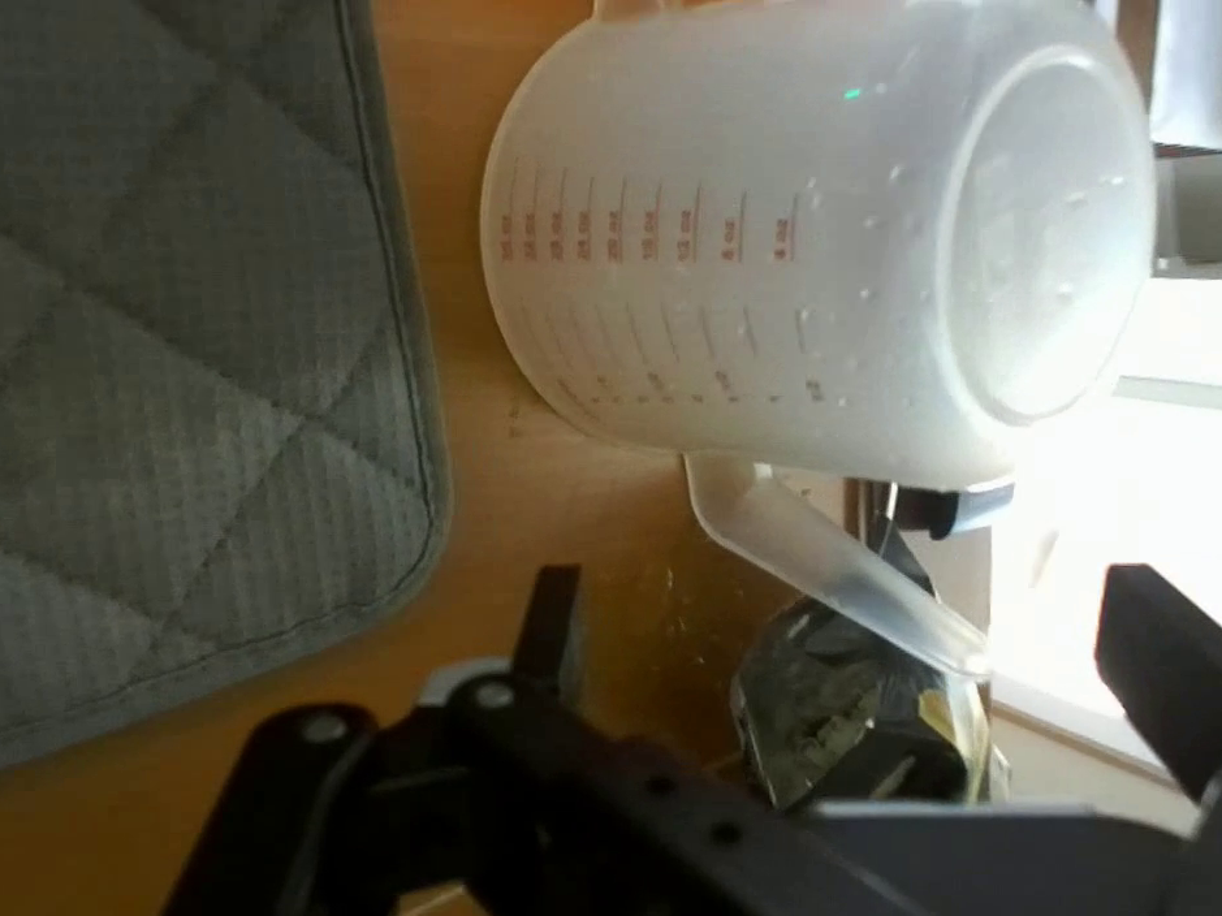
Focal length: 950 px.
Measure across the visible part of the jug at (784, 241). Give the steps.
Actual span ≈ 15.8 cm
Opposite edges: (500, 123), (1107, 375)
Apparent span = √((1107 − 500)² + (375 − 123)²) = 657 px
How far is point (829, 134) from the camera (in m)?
0.177
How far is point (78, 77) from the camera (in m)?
0.185
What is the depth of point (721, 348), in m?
0.204
